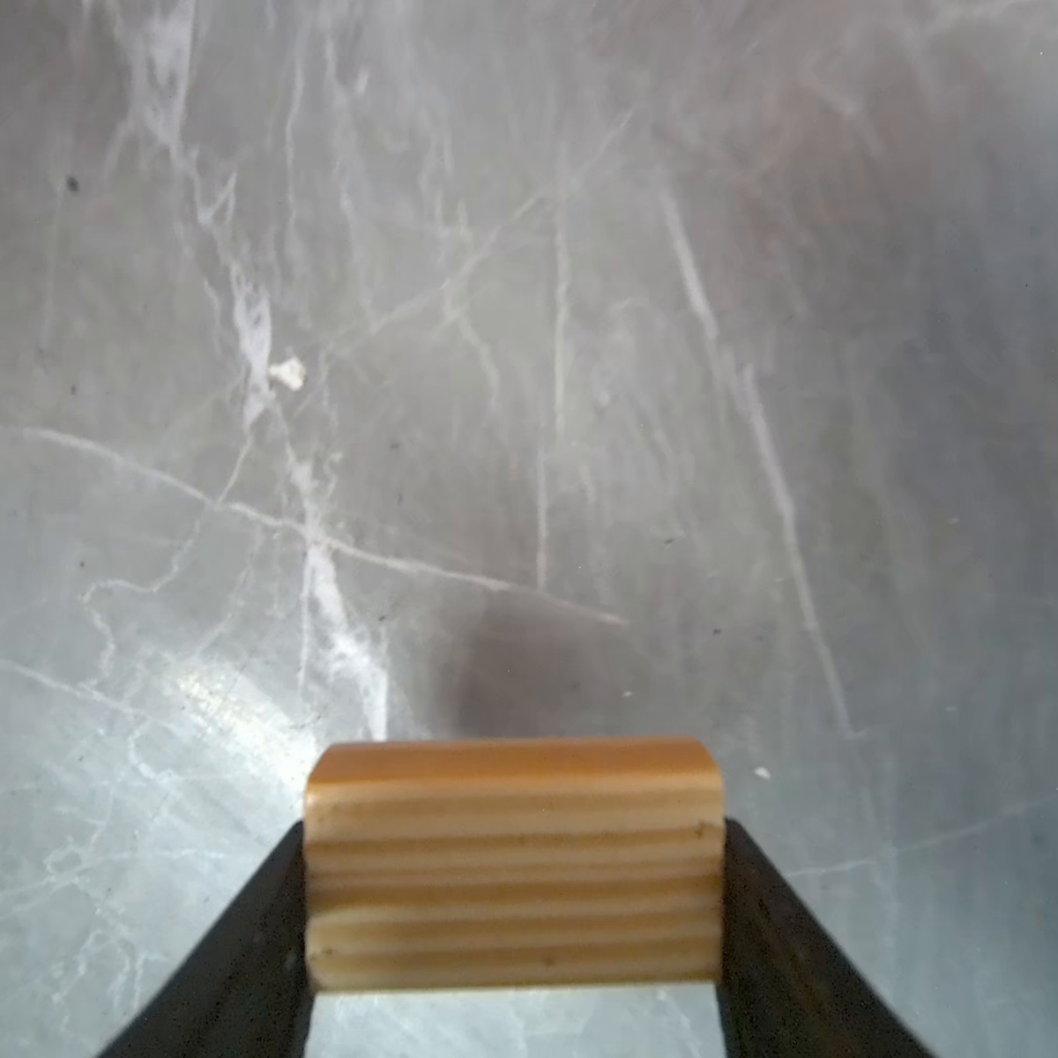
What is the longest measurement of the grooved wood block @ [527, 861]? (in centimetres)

Approx. 5.9 cm.

